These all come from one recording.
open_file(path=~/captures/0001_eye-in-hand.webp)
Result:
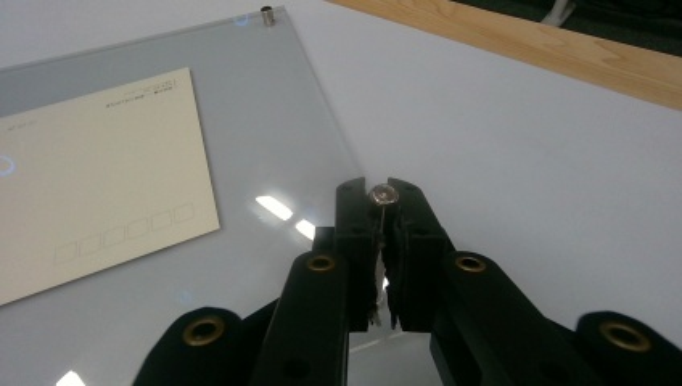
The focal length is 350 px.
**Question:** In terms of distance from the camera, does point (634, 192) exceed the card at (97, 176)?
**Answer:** no

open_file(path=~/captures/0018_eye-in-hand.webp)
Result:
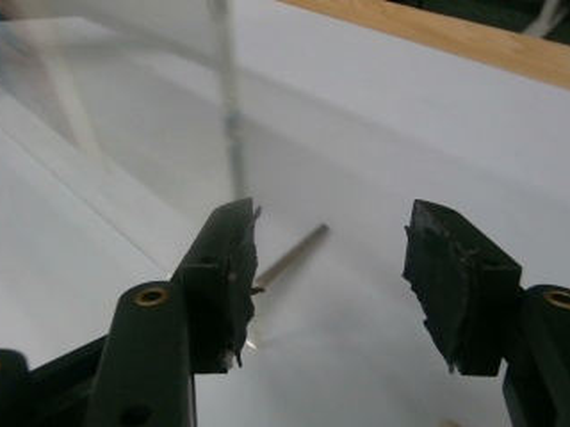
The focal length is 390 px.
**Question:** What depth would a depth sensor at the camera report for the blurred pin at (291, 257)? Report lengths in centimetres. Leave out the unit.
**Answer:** 19.9

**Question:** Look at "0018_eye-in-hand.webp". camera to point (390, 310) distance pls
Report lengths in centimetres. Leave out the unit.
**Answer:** 17.5

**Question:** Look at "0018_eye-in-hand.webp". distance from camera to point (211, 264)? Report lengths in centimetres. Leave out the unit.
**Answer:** 7.5

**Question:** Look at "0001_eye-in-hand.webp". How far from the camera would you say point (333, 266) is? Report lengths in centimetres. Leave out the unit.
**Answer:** 7.2

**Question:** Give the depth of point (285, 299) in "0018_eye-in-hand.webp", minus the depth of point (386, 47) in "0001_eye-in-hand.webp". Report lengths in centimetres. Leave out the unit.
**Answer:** -4.8

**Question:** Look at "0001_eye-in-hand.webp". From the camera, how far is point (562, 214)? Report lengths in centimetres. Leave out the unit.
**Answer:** 14.9

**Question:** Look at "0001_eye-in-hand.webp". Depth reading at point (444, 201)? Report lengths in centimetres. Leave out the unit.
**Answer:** 15.8

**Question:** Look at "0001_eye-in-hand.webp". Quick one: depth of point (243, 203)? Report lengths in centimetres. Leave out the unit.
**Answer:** 16.5

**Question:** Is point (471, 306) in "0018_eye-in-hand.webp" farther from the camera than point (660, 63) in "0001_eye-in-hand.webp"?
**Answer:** no

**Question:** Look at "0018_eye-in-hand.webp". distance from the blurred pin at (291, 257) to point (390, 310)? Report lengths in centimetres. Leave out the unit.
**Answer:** 5.5

